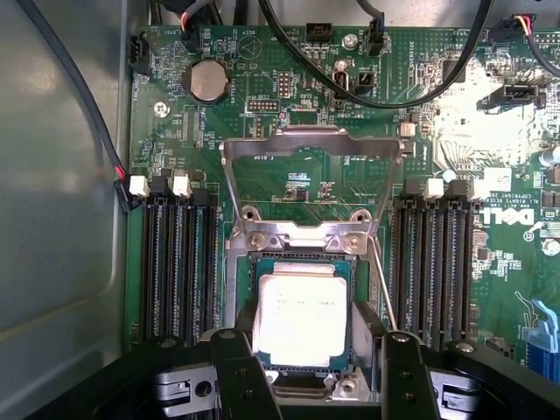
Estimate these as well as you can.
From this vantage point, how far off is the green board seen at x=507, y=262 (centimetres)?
16.8 centimetres, roughly.

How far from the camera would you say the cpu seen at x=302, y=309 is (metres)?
Roughly 0.164 metres.

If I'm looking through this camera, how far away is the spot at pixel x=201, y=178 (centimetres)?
Maybe 17.4 centimetres.

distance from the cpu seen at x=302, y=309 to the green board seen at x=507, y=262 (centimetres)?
Around 10.4 centimetres, point to point.

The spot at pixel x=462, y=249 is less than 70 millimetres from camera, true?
No.

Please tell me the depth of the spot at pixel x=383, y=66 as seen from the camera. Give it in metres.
It's about 0.171 metres away.

